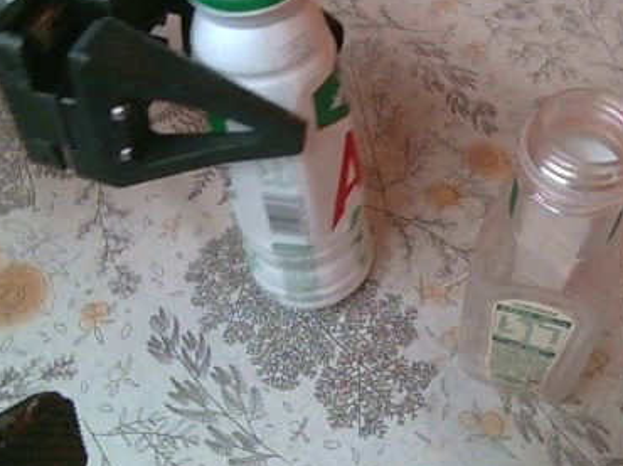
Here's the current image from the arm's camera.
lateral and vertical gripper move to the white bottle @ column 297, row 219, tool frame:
left 38 millimeters and down 65 millimeters
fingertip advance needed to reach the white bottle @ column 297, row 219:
178 millimeters
